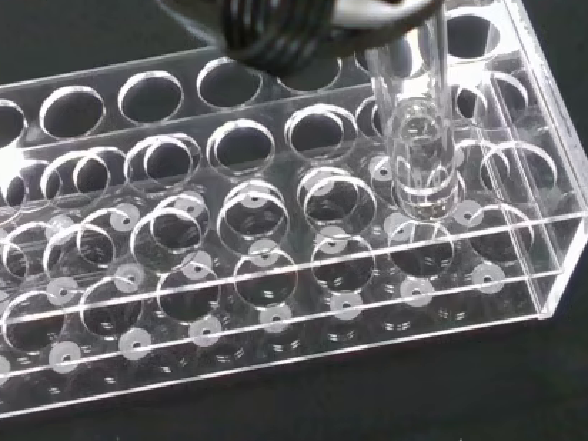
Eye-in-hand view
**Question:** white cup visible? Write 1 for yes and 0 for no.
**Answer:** 0

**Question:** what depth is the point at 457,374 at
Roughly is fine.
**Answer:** About 28 cm from the camera.

